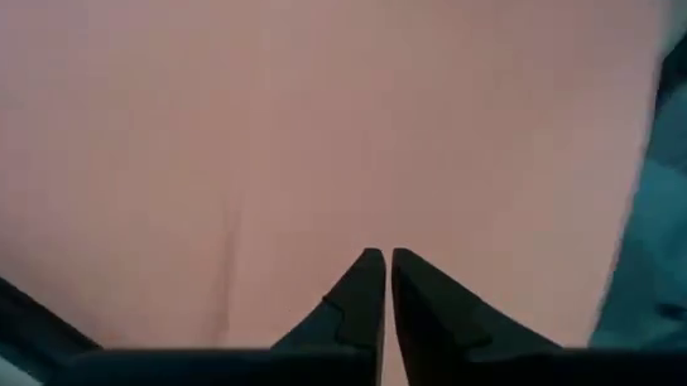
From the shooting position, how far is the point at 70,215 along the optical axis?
0.699 ft

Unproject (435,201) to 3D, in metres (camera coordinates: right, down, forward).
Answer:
(0.052, 0.005, 0.229)

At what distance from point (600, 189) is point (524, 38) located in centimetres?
9.9

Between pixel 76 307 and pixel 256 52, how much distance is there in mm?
163

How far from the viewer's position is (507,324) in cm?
6.4

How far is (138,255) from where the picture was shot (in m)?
0.217

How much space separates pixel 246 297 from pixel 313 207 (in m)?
0.061

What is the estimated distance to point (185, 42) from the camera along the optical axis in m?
0.213

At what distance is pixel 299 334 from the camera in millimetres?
61

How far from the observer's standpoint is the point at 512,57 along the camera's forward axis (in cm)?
22.8

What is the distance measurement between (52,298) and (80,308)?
0.014 m

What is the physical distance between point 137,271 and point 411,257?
0.175 m

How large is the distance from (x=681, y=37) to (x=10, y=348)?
394 millimetres

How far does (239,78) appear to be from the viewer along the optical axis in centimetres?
21.7

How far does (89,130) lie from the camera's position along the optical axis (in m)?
0.212

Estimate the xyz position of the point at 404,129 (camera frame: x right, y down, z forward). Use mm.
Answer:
(34, -35, 226)

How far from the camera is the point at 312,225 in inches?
8.85

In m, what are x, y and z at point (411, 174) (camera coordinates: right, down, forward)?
(0.038, -0.010, 0.227)
